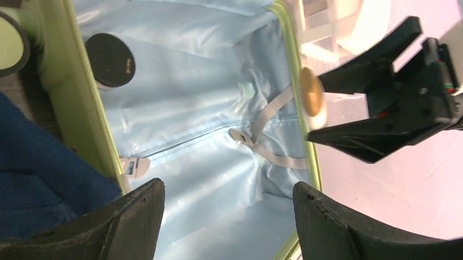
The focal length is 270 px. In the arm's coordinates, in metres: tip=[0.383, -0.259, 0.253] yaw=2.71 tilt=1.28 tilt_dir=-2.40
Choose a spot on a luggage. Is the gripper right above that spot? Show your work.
Luggage: at (194, 122)
Where the gripper would land: (59, 196)
Gap right in the image: about 0.176 m
Gap up in the image: about 0.125 m
Image right, in the arm's axes = (cos(yaw), sin(yaw)) = (cos(2.71), sin(2.71)) = (-0.908, 0.418)
Image up, in the arm's axes = (-sin(yaw), cos(yaw)) = (-0.418, -0.908)
Move = gap right * image right + gap up * image up = 0.176 * (-0.908, 0.418) + 0.125 * (-0.418, -0.908) = (-0.212, -0.040) m
New position = tip + move = (0.383, -0.259) + (-0.212, -0.040) = (0.171, -0.299) m
Length of the move = sqrt((-0.212)^2 + (-0.040)^2) = 0.216 m
Lined up (within 0.02 m)? 0.216 >= 0.02, so no
